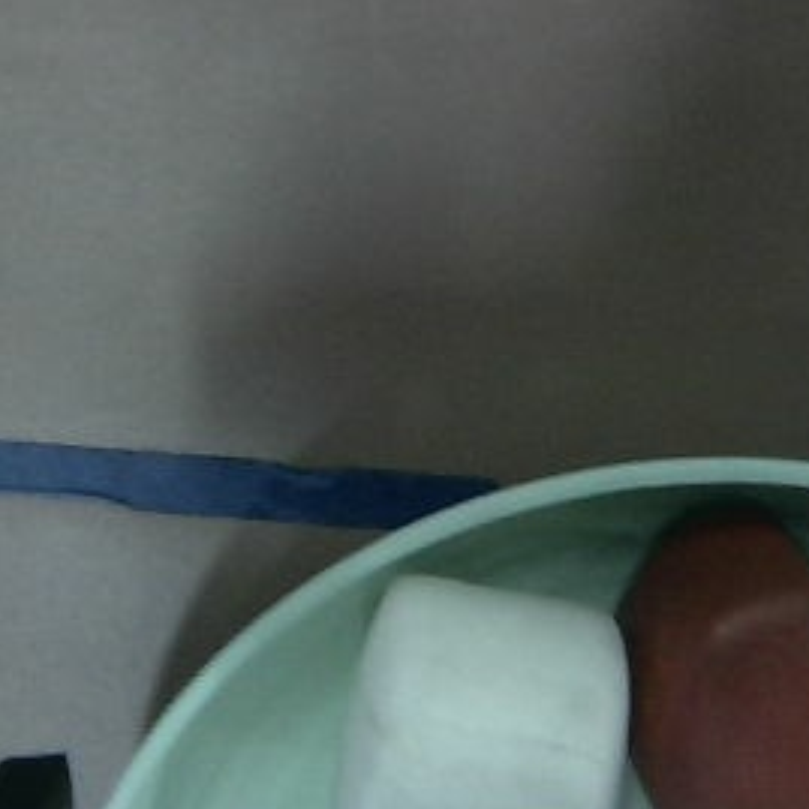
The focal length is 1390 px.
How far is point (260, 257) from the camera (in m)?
0.212
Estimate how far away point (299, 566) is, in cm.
22.4
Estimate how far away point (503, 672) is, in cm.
18.3
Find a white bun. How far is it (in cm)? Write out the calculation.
Pixel: (479, 780)
Opposite edges: (337, 786), (619, 806)
Apparent size = √((619 − 337)² + (806 − 786)²) = 283 px
Real size ≈ 3.7 cm
Distance from the camera = focal length × real size ÷ apparent size = 1390 × 3.7 ÷ 283 = 18.2 cm
